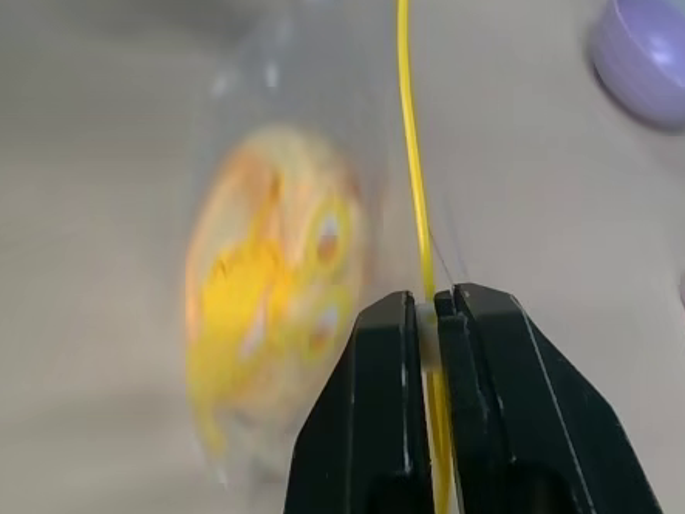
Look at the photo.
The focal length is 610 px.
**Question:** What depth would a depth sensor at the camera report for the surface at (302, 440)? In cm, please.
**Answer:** Approximately 6.9cm

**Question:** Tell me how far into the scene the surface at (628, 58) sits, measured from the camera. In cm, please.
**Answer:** Approximately 43.9cm

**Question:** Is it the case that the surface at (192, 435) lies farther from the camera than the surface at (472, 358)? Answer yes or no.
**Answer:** Yes

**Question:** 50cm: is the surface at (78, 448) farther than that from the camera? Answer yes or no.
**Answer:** No

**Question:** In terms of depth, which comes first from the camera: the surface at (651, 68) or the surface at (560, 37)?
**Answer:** The surface at (651, 68)

